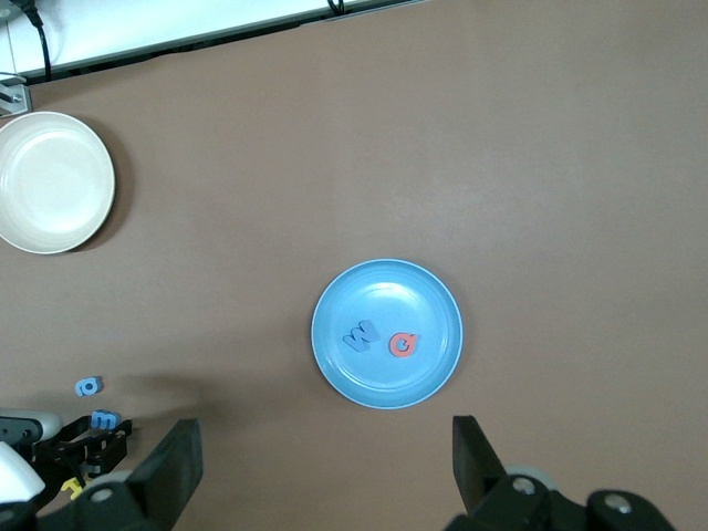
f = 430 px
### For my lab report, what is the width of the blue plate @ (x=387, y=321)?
About 7.7 inches.

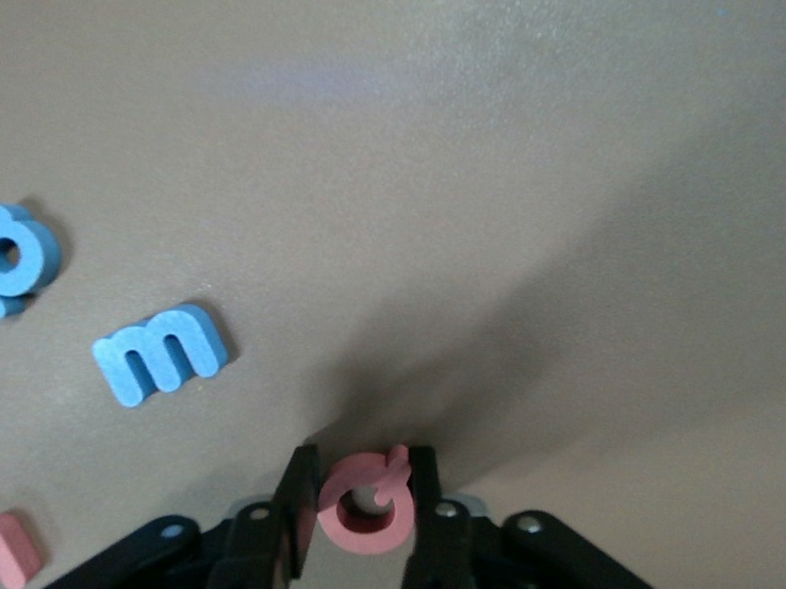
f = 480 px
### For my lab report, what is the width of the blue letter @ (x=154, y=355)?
About 0.9 inches.

